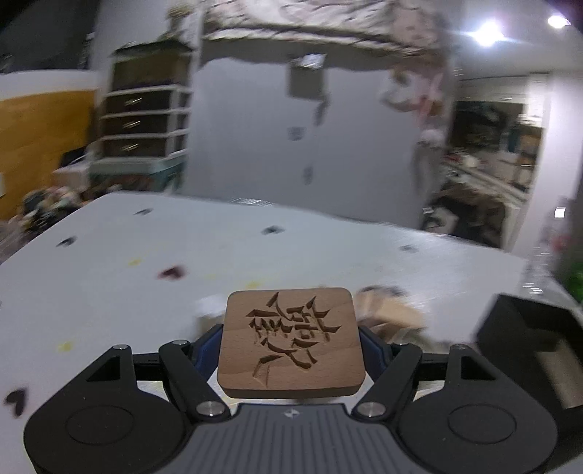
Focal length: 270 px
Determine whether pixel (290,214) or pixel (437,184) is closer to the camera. Pixel (290,214)
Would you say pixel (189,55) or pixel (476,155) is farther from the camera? Pixel (476,155)
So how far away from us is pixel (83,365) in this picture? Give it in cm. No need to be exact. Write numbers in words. Seventeen centimetres
